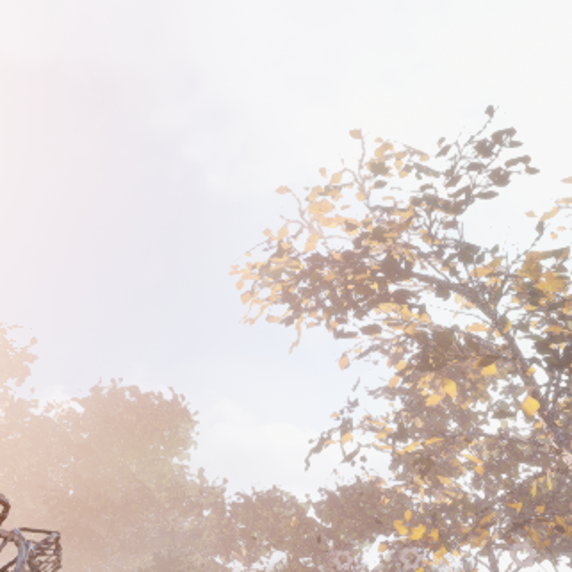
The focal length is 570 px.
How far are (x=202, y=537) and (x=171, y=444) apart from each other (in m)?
10.1

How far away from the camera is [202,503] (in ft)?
192

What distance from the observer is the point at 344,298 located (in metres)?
28.4

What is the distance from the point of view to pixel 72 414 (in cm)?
7624

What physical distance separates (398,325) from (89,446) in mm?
42808

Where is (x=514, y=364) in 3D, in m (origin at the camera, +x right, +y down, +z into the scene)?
(11.11, 4.05, 28.63)

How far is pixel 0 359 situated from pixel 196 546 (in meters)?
32.9

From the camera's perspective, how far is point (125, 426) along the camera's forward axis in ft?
184

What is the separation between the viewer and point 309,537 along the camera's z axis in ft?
180

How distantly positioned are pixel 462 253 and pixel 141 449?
42908mm

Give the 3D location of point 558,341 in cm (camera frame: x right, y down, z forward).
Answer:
(1275, 279, 2763)

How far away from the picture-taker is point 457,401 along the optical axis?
181 ft

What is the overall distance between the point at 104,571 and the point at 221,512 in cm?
2531

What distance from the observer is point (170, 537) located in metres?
53.3

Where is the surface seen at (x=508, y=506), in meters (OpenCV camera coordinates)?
(12.18, 12.39, 31.68)

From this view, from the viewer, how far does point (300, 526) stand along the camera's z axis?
54.8 metres

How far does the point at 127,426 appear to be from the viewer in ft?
186

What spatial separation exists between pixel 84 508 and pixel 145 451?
830 centimetres
